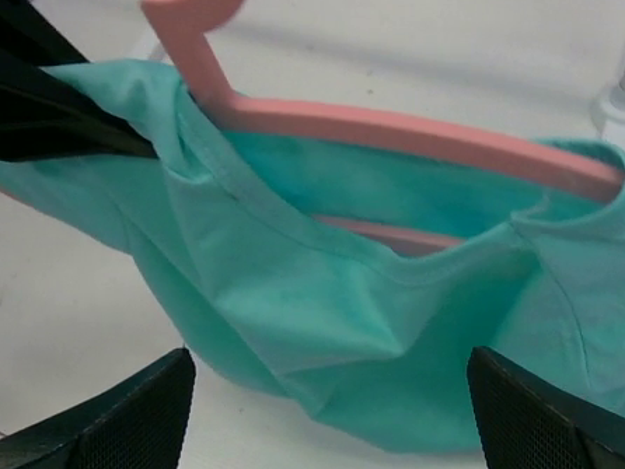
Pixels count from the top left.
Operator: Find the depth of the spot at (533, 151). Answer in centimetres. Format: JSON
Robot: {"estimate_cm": 18.9}
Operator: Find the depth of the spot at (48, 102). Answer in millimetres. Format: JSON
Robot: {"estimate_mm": 233}
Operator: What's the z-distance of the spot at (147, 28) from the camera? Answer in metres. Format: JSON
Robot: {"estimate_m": 0.777}
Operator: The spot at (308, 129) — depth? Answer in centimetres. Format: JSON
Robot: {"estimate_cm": 21.6}
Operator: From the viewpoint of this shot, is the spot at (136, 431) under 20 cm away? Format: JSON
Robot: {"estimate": true}
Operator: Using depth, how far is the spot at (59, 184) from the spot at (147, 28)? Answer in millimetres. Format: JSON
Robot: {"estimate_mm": 553}
